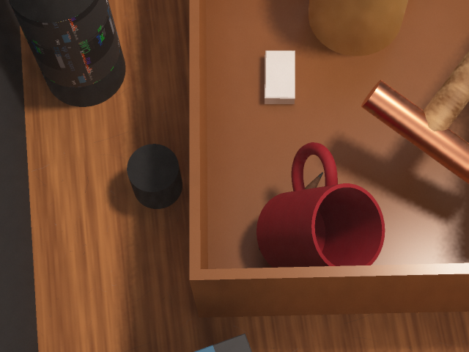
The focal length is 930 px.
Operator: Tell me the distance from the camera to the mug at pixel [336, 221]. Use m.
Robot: 0.79 metres
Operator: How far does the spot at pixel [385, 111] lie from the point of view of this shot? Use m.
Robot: 0.75 metres
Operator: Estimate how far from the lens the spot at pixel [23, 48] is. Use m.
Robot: 0.89 metres
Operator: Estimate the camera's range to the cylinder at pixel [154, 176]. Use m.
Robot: 0.79 metres
